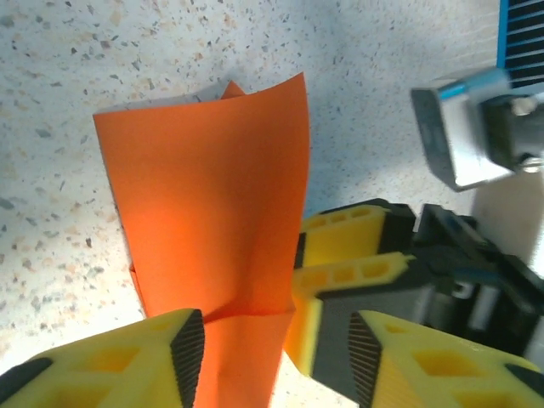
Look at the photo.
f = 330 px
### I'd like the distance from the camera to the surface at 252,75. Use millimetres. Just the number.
173

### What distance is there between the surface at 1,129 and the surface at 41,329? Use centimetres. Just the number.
7.1

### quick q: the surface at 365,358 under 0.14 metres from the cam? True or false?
true

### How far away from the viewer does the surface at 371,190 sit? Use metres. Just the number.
0.266

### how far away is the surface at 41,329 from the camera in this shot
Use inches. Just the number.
4.7

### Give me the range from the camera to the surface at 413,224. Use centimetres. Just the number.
16.3

